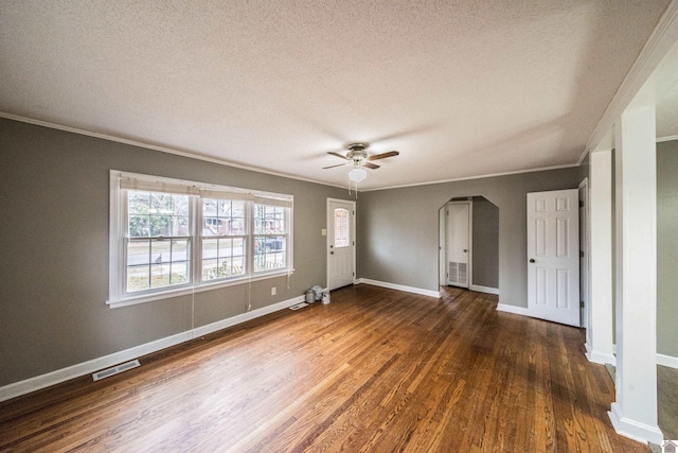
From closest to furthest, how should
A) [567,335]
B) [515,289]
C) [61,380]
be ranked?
[61,380] < [567,335] < [515,289]

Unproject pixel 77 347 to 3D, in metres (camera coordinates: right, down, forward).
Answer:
(-2.60, 1.20, 2.35)

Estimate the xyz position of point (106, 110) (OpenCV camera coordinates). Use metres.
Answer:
(-1.95, -0.97, 1.98)

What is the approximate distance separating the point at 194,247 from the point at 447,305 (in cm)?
440

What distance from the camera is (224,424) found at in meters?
1.78

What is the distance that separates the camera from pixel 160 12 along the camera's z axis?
106 cm

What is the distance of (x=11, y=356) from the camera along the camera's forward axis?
2059mm

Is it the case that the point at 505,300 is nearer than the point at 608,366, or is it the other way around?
the point at 608,366

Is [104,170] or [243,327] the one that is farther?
[243,327]

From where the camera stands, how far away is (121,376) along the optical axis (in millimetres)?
2359

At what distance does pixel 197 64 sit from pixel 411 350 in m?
3.32

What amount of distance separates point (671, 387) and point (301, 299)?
4.49 meters

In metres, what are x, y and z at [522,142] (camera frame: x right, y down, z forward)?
(2.07, -0.94, 2.65)

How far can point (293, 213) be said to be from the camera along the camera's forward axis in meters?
4.48

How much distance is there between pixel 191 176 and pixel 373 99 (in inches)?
104

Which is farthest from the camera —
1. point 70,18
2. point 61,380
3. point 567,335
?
point 567,335

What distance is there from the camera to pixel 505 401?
78.9 inches

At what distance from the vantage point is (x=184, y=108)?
1.94m

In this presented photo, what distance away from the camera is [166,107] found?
1.93 m

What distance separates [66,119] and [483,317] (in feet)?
18.7

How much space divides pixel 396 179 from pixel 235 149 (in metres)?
3.05

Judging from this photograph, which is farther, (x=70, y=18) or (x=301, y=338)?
(x=301, y=338)

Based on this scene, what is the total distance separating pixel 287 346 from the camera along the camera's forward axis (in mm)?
2918
